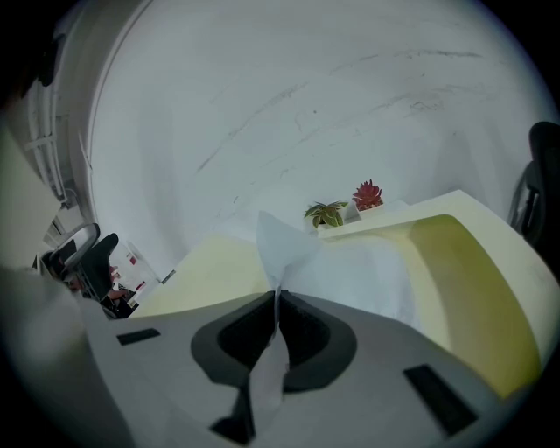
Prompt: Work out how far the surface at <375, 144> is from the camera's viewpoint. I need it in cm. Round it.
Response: 21cm

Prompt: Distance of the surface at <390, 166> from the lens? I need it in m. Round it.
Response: 0.22m

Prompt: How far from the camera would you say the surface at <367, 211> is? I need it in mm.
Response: 210mm

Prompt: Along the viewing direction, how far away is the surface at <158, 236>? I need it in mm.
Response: 538mm

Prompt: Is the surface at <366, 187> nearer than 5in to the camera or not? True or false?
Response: false

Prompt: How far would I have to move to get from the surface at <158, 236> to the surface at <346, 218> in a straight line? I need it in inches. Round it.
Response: 32in

